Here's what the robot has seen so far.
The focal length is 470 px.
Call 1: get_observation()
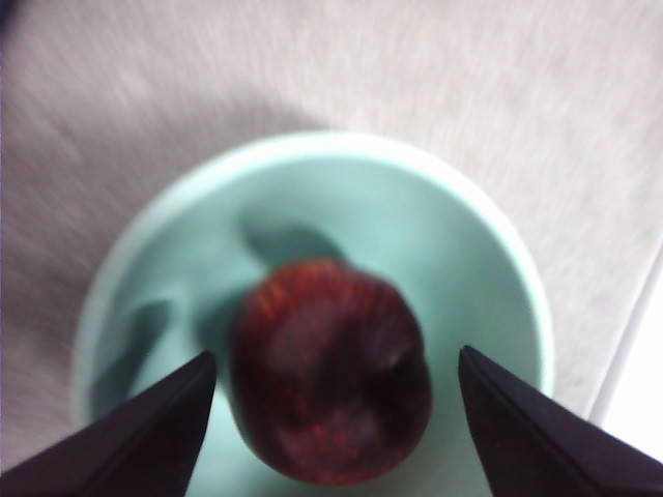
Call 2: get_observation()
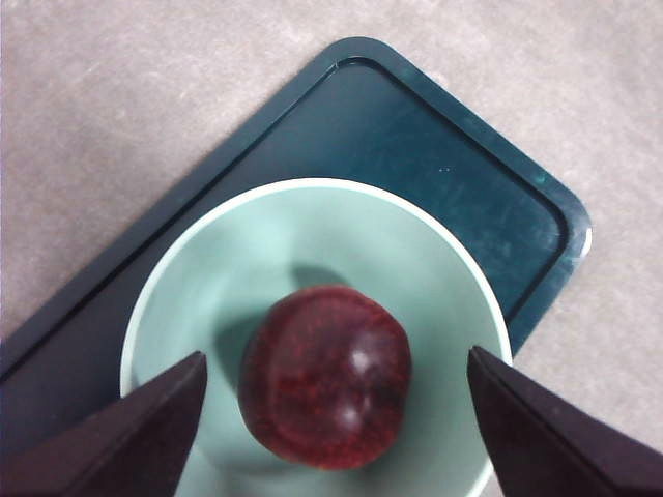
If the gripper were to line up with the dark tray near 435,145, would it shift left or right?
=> right
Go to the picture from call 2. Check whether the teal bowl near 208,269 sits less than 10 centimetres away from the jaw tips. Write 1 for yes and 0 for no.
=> 1
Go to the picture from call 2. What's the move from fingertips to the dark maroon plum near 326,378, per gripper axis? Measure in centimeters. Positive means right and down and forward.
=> -0.5, +2.1, +2.2
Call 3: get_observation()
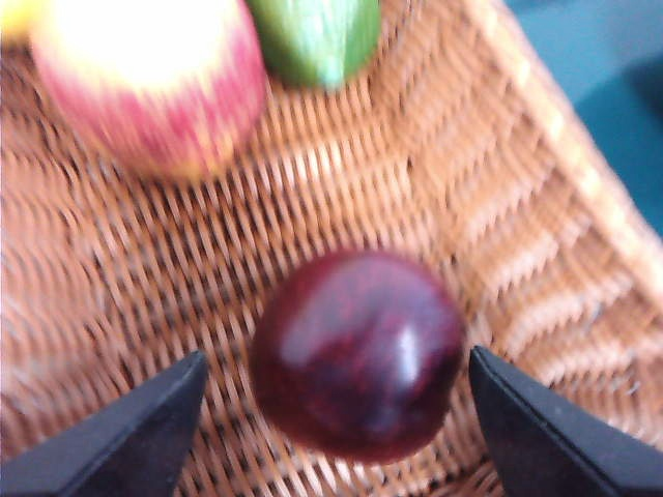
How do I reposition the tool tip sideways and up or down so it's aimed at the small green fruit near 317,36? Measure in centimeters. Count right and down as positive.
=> -0.9, -8.3
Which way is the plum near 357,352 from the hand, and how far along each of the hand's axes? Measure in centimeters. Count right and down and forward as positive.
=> +0.3, -0.6, -0.5
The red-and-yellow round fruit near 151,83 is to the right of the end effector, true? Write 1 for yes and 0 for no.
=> 0
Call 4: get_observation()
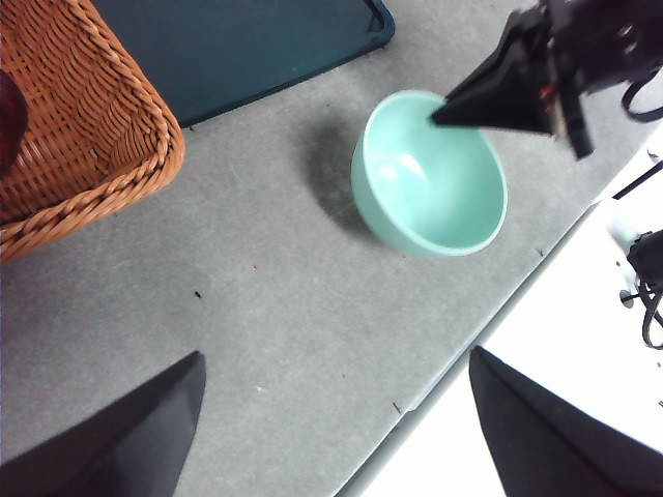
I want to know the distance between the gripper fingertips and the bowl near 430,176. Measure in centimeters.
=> 29.0
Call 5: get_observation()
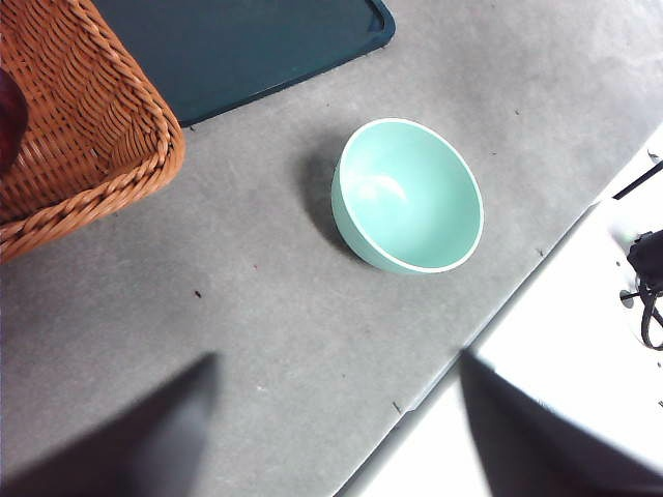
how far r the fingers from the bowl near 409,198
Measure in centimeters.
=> 29.1
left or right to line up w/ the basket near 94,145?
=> left
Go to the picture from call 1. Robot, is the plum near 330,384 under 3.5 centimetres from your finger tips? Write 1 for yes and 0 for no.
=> 1
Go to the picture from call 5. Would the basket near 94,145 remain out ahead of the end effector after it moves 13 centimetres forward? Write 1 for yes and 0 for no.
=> 1
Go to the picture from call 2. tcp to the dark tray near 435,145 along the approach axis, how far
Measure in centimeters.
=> 14.0
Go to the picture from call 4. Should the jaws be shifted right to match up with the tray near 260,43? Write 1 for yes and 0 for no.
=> 0
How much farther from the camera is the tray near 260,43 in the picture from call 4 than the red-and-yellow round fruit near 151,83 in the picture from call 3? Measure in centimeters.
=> 25.3
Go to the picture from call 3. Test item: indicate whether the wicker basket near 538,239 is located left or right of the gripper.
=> right
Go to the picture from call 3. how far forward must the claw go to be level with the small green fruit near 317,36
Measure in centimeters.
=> 7.8
